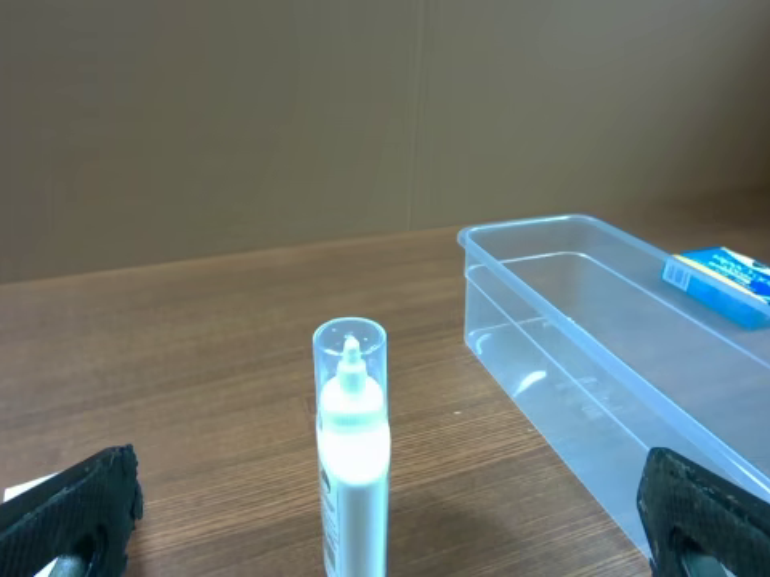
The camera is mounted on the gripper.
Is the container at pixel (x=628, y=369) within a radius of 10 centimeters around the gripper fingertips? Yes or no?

No

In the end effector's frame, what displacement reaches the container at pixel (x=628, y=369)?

11.3 centimeters right / 7.2 centimeters down / 13.7 centimeters forward

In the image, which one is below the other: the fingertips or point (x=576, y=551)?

Point (x=576, y=551)

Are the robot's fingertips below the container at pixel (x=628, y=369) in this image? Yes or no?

Yes

